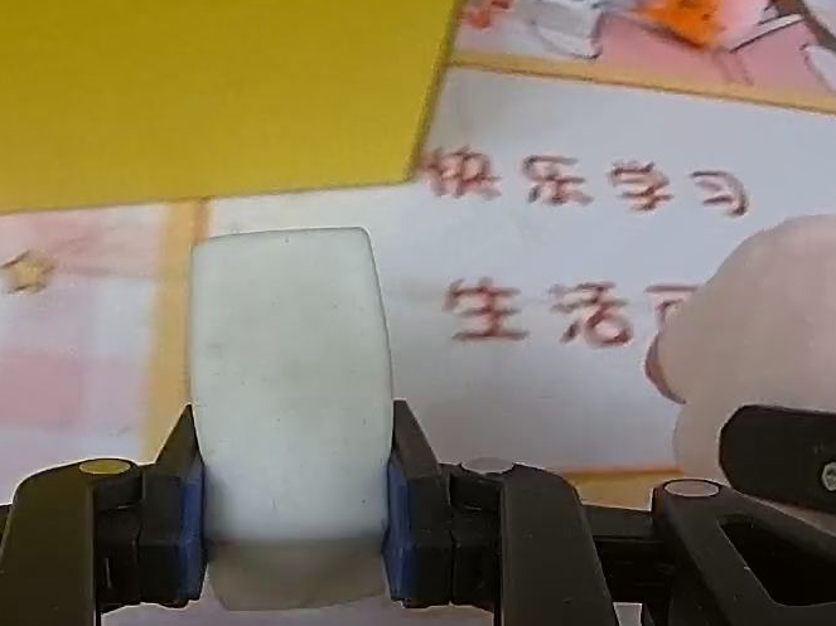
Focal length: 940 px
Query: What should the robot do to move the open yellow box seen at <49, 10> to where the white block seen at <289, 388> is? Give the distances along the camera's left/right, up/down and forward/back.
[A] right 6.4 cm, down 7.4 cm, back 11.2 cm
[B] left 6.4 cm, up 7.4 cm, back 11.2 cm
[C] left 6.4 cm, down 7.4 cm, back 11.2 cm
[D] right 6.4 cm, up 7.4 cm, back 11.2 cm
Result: [A]
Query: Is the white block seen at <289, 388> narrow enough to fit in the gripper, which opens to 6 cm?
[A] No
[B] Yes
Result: [B]
